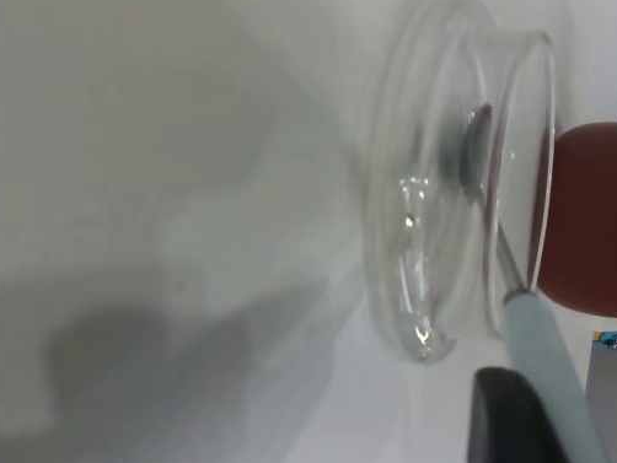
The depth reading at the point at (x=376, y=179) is 18 cm.
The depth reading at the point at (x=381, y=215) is 18 cm.
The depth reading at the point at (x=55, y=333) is 9 cm.
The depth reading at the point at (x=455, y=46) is 22 cm.
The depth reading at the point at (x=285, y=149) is 14 cm.
